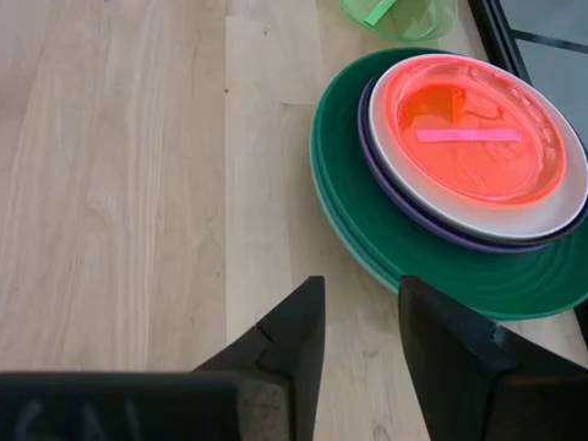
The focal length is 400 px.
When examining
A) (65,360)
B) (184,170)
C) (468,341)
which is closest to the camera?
(468,341)

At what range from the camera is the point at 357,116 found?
1.027 feet

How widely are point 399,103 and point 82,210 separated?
250mm

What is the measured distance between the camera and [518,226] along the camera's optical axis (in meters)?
0.268

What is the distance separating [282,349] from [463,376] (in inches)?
1.23

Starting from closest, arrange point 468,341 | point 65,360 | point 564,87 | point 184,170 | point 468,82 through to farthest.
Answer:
point 468,341, point 65,360, point 184,170, point 468,82, point 564,87

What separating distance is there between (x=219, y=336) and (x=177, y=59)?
24.0 cm

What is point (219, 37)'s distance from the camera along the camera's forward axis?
37.6cm

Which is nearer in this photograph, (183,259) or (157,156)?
(183,259)

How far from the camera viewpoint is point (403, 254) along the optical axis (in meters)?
0.265

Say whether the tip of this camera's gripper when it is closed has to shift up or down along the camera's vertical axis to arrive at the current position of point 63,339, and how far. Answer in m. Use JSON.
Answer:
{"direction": "down", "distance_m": 0.053}

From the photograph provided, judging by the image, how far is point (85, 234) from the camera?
274mm

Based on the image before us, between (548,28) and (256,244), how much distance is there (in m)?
2.683

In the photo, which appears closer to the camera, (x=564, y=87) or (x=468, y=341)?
(x=468, y=341)

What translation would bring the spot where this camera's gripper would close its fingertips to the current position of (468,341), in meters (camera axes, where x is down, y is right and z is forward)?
(0.002, 0.012, -0.042)

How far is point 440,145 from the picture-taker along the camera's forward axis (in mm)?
310

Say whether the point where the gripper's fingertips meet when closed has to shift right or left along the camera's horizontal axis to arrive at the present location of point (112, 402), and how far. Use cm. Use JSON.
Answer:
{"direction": "left", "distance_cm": 3.4}

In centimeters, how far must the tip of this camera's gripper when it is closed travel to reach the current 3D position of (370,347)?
19.2

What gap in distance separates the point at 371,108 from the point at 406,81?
0.054 metres

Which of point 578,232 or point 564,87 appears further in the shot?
point 564,87

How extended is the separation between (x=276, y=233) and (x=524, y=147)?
220mm

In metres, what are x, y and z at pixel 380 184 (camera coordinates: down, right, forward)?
(-0.025, 0.061, 0.275)

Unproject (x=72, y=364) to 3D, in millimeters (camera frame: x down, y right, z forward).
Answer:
(85, -129, 241)

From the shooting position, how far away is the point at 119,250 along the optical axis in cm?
27.4

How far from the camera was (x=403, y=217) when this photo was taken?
10.91 inches

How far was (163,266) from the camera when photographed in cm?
27.5

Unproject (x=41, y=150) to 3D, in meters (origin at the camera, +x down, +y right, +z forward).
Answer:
(-0.050, -0.178, 0.292)
